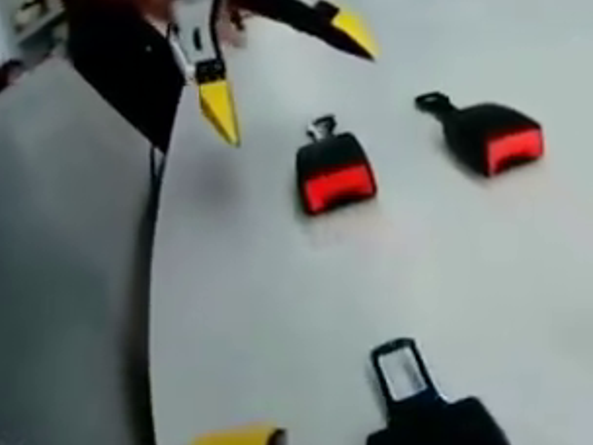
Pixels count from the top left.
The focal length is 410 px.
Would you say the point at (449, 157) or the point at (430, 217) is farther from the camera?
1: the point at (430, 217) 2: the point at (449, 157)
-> 2
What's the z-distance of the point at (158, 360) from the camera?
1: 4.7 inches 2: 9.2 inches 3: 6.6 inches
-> 2
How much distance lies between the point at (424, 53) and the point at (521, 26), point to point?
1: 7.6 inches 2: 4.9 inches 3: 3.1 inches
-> 1
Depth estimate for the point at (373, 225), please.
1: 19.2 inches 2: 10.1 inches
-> 2
